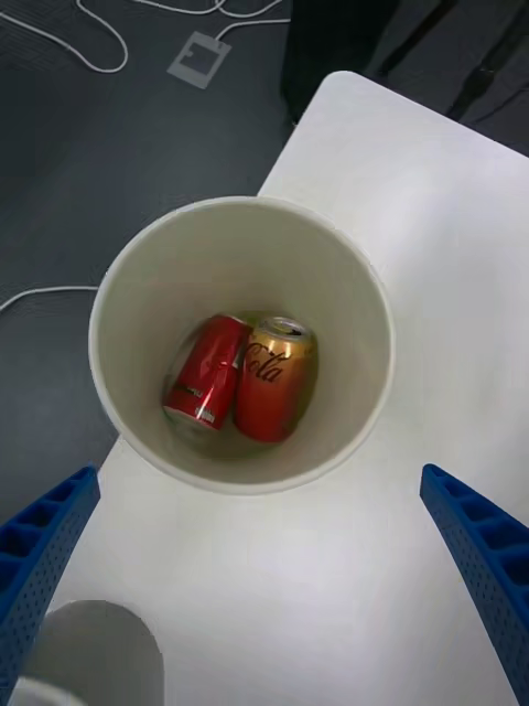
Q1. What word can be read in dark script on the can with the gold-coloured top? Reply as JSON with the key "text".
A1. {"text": "Cola"}

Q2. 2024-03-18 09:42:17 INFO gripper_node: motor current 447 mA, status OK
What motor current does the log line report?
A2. 447 mA

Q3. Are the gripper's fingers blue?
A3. Yes, the gripper's fingers at the sides of the photo are blue.

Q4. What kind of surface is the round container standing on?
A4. It is standing on a smooth white tabletop.

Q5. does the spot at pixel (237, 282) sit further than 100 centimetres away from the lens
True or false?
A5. False.

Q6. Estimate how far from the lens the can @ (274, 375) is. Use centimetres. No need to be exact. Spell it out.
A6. Forty centimetres.

